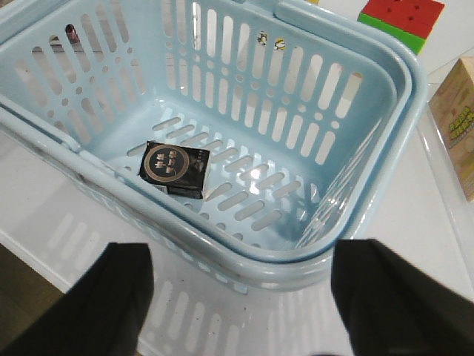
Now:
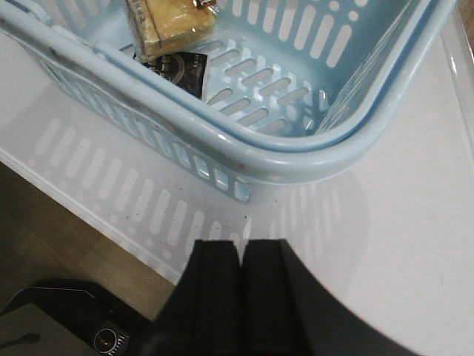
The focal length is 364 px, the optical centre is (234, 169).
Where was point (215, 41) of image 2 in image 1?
[217, 140]
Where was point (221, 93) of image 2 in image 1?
[222, 187]
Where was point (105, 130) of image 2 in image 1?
[114, 224]
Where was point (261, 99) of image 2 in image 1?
[257, 192]
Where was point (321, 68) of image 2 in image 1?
[311, 164]
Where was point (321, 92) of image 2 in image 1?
[312, 185]
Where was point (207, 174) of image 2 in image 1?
[208, 269]
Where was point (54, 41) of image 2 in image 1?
[83, 169]
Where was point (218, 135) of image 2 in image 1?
[218, 248]
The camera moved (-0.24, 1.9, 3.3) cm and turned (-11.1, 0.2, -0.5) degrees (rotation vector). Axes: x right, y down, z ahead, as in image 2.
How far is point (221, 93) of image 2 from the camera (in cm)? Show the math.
Same point in image 1: (222, 187)
Lens distortion: small
Corrected for the turn = (222, 187) rotated by (11.1, -0.2, 0.5) degrees = (221, 116)
Disparity in y = 116 − 93 = 23 px
Pixels from centre = 116 − 169 = -53 px
Depth = (focal length × move down − pixels from centre × move ahead) ÷ disparity = (364 × 1.9 − (-53) × 3.3) ÷ 23 = (691.6 − (-174.9)) ÷ 23 = 866.5 ÷ 23 = 37.7 cm
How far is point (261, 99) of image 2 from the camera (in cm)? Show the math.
Same point in image 1: (257, 192)
Lens distortion: small
Corrected for the turn = (257, 192) rotated by (11.1, -0.2, 0.5) degrees = (256, 121)
Disparity in y = 121 − 99 = 22 px
Pixels from centre = 121 − 169 = -48 px
Depth = (focal length × move down − pixels from centre × move ahead) ÷ disparity = (364 × 1.9 − (-48) × 3.3) ÷ 22 = (691.6 − (-158.4)) ÷ 22 = 850 ÷ 22 = 38.6 cm
